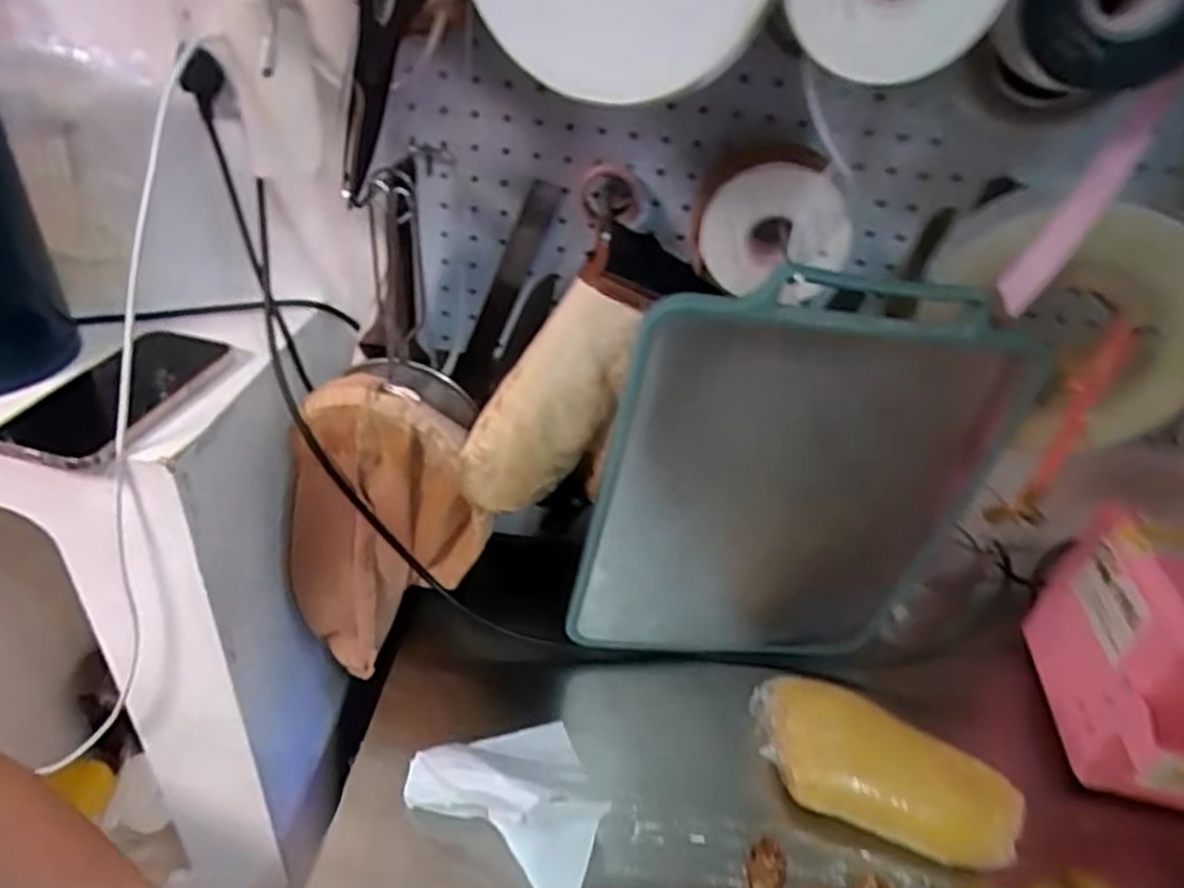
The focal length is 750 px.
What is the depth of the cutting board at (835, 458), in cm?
57.6
